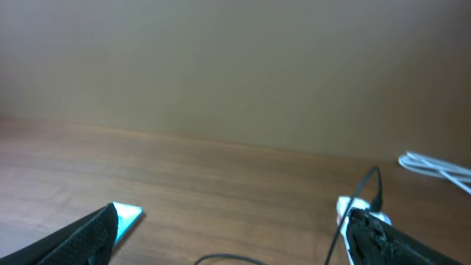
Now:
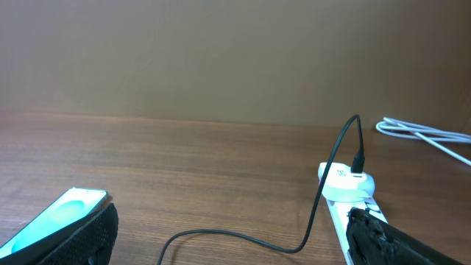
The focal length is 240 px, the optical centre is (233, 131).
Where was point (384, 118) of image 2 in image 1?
[407, 153]
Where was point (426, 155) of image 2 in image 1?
[450, 196]
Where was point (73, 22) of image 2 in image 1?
[120, 49]
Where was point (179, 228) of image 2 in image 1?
[204, 250]
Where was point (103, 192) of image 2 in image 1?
[139, 209]
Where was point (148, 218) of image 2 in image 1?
[177, 238]
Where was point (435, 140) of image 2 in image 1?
[460, 180]
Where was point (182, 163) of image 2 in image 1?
[208, 186]
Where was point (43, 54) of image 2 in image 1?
[91, 75]
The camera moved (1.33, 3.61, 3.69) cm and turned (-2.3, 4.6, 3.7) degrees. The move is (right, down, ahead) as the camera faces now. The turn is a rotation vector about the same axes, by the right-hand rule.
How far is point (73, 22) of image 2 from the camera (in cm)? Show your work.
Same point in image 1: (120, 49)
Lens distortion: small
Corrected for the turn = (120, 49) rotated by (2.3, -4.6, -3.7) degrees = (88, 43)
Disparity in y = 43 - 22 = 21 px
Pixels from centre = 43 - 131 = -88 px
Depth = (focal length * move down - pixels from centre * move ahead) / disparity = (240 * 3.61 - (-88) * 3.69) / 21 = (866.4 - (-324.72)) / 21 = 1191.12 / 21 = 56.7 cm
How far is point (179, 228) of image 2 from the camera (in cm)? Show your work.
Same point in image 1: (204, 250)
Lens distortion: small
Corrected for the turn = (204, 250) rotated by (2.3, -4.6, -3.7) degrees = (192, 242)
Disparity in y = 242 - 228 = 14 px
Pixels from centre = 242 - 131 = 111 px
Depth = (focal length * move down - pixels from centre * move ahead) / disparity = (240 * 3.61 - 111 * 3.69) / 14 = (866.4 - 409.59) / 14 = 456.81 / 14 = 32.6 cm
